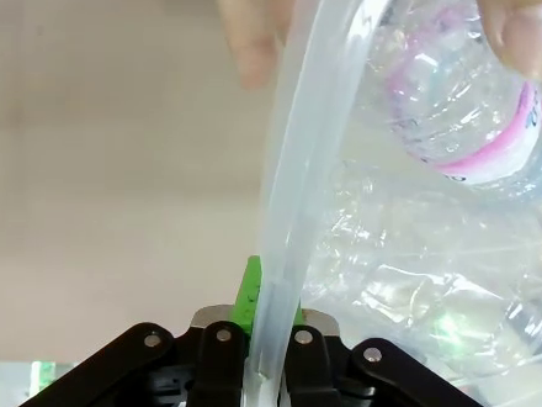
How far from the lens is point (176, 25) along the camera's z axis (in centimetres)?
27.8

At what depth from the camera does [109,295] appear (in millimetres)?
385

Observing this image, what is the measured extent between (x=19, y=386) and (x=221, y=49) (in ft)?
1.664

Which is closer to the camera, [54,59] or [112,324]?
[54,59]

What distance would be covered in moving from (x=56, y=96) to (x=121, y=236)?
0.129 metres

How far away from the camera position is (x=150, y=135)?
315 millimetres

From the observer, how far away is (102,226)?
0.345 metres

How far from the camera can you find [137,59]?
0.283 meters

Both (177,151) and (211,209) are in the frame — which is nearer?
(177,151)

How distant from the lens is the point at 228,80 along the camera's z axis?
310 mm

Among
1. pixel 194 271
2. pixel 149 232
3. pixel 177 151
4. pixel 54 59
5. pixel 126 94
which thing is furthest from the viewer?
pixel 194 271

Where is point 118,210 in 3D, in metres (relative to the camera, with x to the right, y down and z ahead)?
(-0.121, 0.006, 0.342)

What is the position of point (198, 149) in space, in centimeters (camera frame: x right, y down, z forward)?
(-5.4, -4.0, 33.2)

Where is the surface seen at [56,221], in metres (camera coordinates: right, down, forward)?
(-0.172, 0.016, 0.330)

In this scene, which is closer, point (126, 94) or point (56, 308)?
point (126, 94)

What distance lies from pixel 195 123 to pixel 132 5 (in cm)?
9.8

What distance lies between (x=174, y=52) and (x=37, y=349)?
0.329 m

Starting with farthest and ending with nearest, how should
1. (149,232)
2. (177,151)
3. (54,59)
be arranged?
(149,232) → (177,151) → (54,59)

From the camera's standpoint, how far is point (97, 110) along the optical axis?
0.964 feet

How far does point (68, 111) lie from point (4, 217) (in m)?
0.109

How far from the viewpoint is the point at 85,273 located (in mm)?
365

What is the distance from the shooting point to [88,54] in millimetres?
271

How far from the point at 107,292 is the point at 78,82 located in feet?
0.644
